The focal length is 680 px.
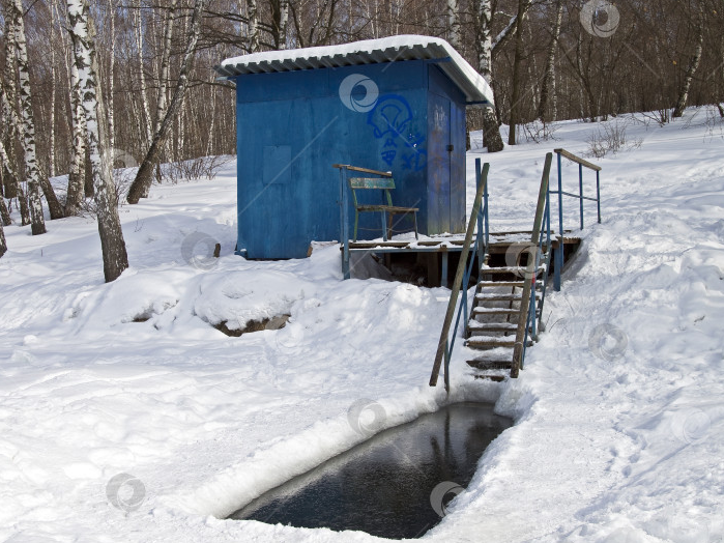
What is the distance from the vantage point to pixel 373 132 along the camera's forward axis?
9.56m

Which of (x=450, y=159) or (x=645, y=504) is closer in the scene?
(x=645, y=504)

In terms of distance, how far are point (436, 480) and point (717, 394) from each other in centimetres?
227

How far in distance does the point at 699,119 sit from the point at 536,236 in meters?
14.6

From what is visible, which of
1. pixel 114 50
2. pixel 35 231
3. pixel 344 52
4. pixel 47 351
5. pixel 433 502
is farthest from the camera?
pixel 114 50

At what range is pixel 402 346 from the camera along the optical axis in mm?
6832

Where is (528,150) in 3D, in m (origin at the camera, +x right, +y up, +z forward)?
(4.10, 2.97, 16.96)

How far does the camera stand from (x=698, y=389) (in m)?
5.25

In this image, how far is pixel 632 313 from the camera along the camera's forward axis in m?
6.63

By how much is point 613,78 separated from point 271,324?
2177cm

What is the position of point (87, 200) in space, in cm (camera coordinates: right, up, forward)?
(-682, 176, 1681)

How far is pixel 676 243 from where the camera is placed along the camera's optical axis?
7.83 meters

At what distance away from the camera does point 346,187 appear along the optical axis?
8.95 m

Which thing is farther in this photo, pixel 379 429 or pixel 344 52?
pixel 344 52

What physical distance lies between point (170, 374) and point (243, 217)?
4.51 meters

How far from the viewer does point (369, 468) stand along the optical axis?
15.1 feet

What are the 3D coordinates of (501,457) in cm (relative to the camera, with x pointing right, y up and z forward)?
(87, -116, 430)

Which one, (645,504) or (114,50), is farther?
(114,50)

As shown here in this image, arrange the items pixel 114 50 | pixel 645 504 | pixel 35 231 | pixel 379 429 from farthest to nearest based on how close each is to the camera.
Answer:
pixel 114 50 > pixel 35 231 > pixel 379 429 > pixel 645 504

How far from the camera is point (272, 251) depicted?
10.1 metres

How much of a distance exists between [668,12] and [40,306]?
21.9m

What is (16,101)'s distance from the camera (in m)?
18.9

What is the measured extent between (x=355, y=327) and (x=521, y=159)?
983 centimetres
